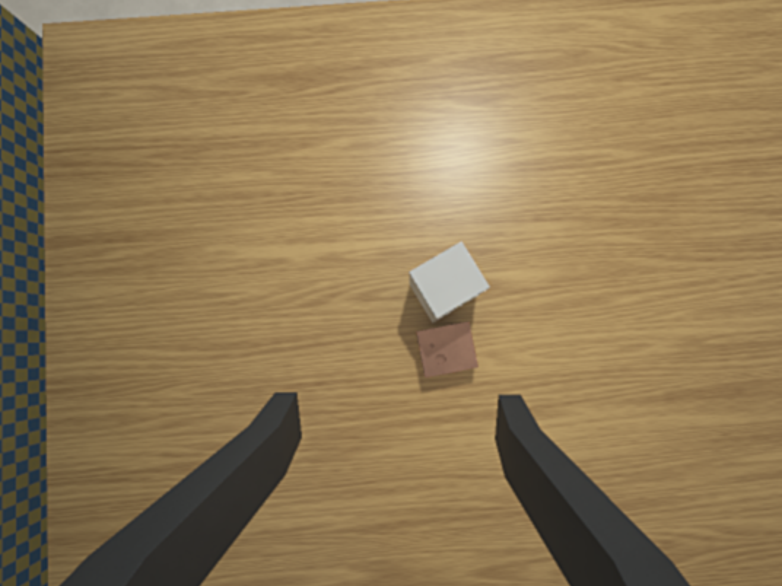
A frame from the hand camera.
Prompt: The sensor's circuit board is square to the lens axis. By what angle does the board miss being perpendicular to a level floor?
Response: around 83°

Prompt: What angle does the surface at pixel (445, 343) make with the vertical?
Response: around 90°

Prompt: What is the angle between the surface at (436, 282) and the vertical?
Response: around 90°

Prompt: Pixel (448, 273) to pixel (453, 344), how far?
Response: around 9.5cm

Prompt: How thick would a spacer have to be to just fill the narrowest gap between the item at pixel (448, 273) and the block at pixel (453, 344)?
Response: around 0.7cm

